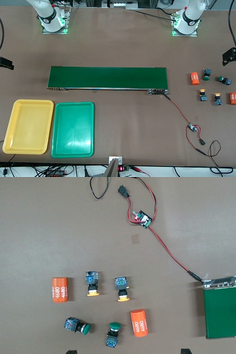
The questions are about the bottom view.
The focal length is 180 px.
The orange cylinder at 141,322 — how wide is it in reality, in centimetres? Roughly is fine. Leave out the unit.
5
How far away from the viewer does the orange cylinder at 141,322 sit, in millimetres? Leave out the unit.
557
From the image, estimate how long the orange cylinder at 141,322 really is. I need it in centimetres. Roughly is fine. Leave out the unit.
9
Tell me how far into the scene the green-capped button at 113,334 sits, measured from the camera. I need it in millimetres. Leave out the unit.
583
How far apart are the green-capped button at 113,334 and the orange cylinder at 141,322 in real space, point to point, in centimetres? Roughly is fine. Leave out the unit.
11
